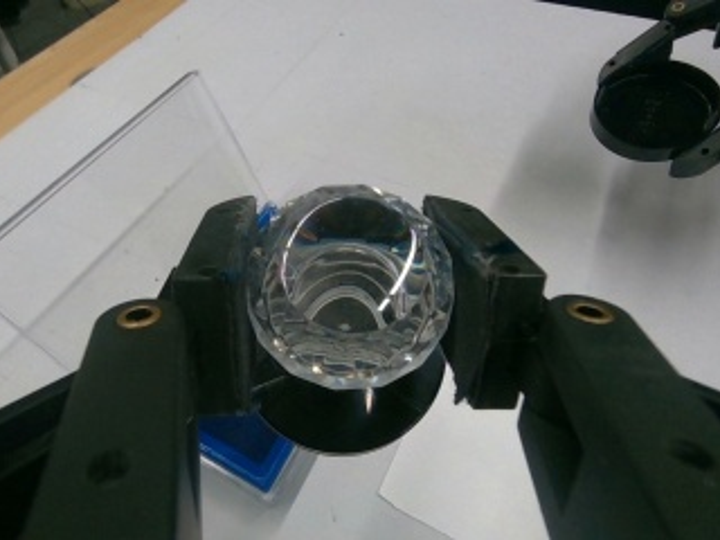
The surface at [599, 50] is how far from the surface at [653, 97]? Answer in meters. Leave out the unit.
0.201
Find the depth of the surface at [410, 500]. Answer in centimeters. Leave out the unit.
20.6
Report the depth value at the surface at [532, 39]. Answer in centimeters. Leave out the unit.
42.9
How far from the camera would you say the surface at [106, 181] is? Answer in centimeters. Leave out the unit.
20.4
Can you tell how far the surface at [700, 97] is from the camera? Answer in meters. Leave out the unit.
0.247
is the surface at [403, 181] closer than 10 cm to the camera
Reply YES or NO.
NO
